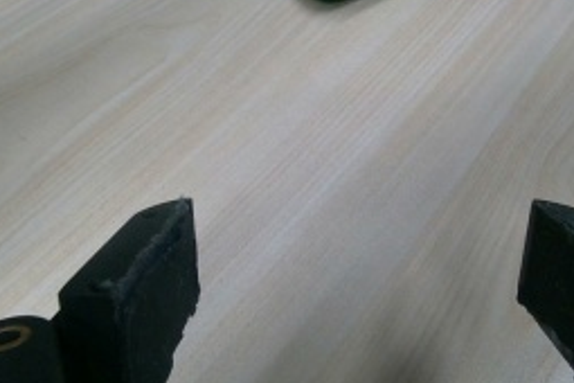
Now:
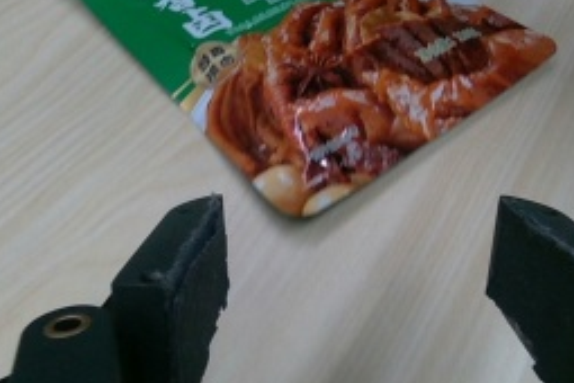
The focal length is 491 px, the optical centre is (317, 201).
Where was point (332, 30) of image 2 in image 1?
out of view
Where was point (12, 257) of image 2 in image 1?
[87, 21]
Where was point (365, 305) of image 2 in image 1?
[380, 61]
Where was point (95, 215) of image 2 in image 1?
out of view
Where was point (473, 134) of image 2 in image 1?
out of view
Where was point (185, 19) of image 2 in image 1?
out of view
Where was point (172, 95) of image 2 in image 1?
out of view
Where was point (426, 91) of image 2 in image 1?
out of view
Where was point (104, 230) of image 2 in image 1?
[163, 7]
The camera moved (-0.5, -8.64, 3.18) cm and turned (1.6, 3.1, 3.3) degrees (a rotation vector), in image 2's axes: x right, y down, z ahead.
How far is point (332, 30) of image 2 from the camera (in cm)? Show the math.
In image 1: out of view, so can't triangulate
Estimated depth ≈ 23.2 cm
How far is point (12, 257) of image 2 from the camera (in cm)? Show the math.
In image 1: (87, 21)
Lens distortion: small
Without the rotation = (87, 21) rotated by (-1.6, -3.1, -3.3) degrees = (46, 46)
Shift in y = 46 - 257 = -211 px
Pixels from centre = 46 - 201 = -155 px
Depth = (focal length * move down - pixels from centre * move ahead) / shift = (491 * (-8.64) - (-155) * 3.18) / (-211) = (-4242.24 - (-492.9)) / (-211) = -3749.34 / (-211) = 17.8 cm
